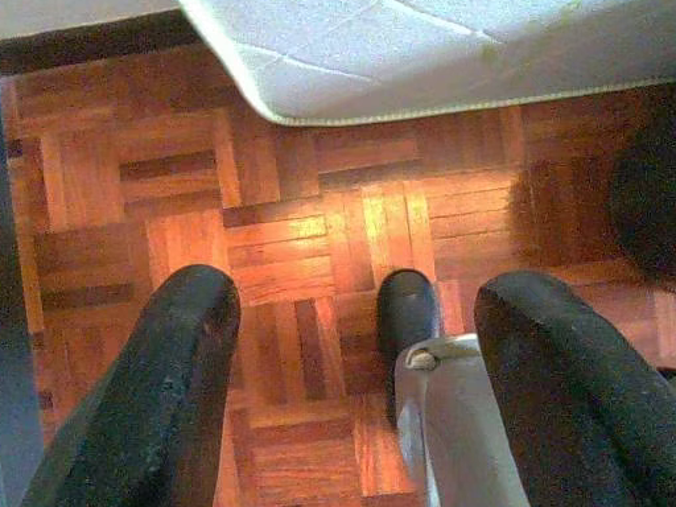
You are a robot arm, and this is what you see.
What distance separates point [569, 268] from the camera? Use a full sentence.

From the viewpoint of this photo, point [569, 268] is 65.5cm away.

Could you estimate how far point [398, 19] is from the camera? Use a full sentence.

In camera coordinates, point [398, 19] has a depth of 38.2cm.

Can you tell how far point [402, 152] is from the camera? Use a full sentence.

Along the camera's viewing axis, point [402, 152] is 66.5cm out.

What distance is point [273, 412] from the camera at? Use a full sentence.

Point [273, 412] is at a depth of 66.2cm.

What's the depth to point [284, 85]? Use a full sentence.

In camera coordinates, point [284, 85] has a depth of 49.1cm.

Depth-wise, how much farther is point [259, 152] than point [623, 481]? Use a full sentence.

Relative to the camera, point [259, 152] is deeper than point [623, 481] by 60.6cm.

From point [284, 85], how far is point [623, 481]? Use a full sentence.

Point [284, 85] and point [623, 481] sit about 47.2cm from each other.

